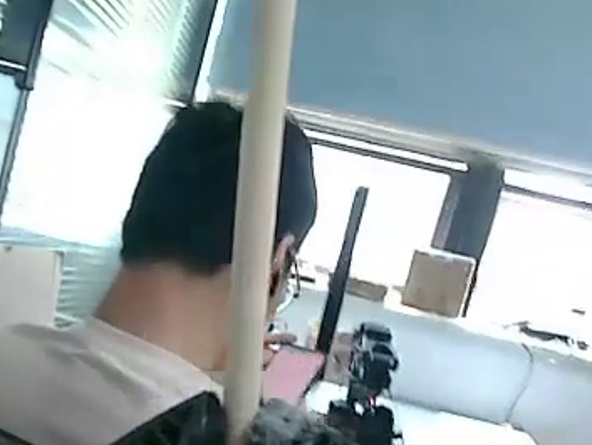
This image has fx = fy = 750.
(1) closest to cam between pixel (64, 239) and pixel (550, 178)?
1: pixel (64, 239)
2: pixel (550, 178)
Solution: 1
(2) Is pixel (517, 335) less than 4 meters out from the lens?
1: No
2: Yes
Solution: 2
(3) what depth is pixel (554, 96) at
1: 1.37 meters
2: 2.03 meters
Solution: 2
(4) Please give distance of pixel (517, 335) from pixel (554, 96).
1: 0.24 meters
2: 0.40 meters
3: 0.67 meters
4: 1.13 meters
Solution: 3
